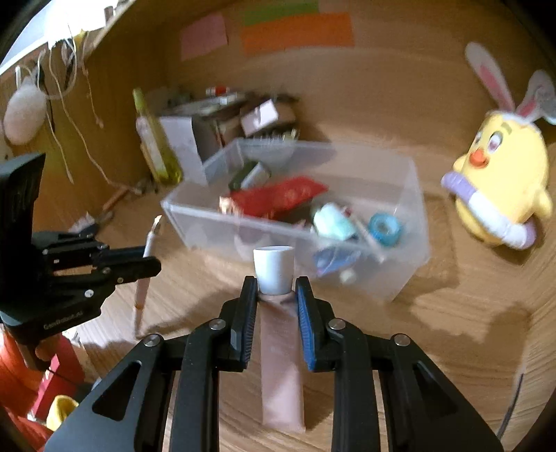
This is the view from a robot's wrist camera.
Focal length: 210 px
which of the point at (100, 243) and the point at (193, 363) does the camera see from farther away point at (100, 243)
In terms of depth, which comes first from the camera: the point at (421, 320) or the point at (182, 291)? point at (421, 320)
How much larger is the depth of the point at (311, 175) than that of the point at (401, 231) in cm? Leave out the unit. 8.4
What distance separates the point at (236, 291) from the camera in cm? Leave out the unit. 21.3
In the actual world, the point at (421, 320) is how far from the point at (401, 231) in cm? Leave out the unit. 10.1
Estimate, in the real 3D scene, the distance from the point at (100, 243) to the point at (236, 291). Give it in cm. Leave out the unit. 14.4
